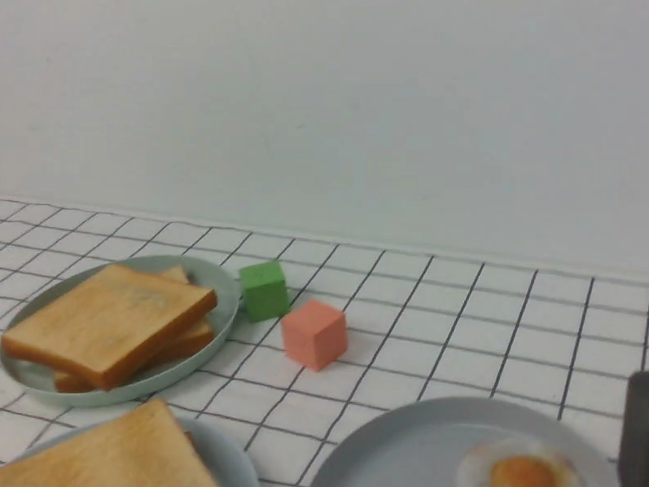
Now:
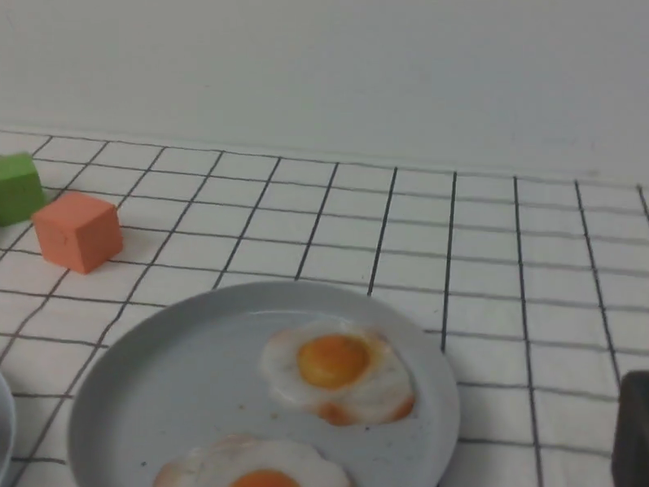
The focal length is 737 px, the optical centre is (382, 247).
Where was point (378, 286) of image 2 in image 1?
[568, 407]
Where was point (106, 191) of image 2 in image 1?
[335, 293]
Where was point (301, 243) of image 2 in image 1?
[499, 355]
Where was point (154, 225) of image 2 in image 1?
[373, 328]
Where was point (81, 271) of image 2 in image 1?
[314, 369]
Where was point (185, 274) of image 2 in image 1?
[397, 379]
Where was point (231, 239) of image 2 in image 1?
[437, 346]
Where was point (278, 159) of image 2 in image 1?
[482, 265]
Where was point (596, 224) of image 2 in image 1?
out of view
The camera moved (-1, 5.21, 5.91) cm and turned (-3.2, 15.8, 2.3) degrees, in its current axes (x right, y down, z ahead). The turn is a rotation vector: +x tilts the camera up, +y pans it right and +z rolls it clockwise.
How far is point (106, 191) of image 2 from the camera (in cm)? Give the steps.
Match in image 1: (335, 293)
Lens distortion: small
Without the rotation = (335, 293) rotated by (3.2, -15.8, -2.3) degrees = (123, 259)
Shift in y = 259 - 191 = 68 px
Pixels from centre = 259 - 247 = 12 px
Depth = (focal length × move down - pixels from centre × move ahead) / shift = (737 × 5.21 - 12 × 5.91) / 68 = (3839.77 - 70.92) / 68 = 3768.85 / 68 = 55.4 cm
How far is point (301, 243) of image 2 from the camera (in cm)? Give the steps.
Match in image 1: (499, 355)
Lens distortion: small
Without the rotation = (499, 355) rotated by (3.2, -15.8, -2.3) degrees = (298, 312)
Shift in y = 312 - 243 = 69 px
Pixels from centre = 312 - 247 = 65 px
Depth = (focal length × move down - pixels from centre × move ahead) / shift = (737 × 5.21 - 65 × 5.91) / 69 = (3839.77 - 384.15) / 69 = 3455.62 / 69 = 50.1 cm
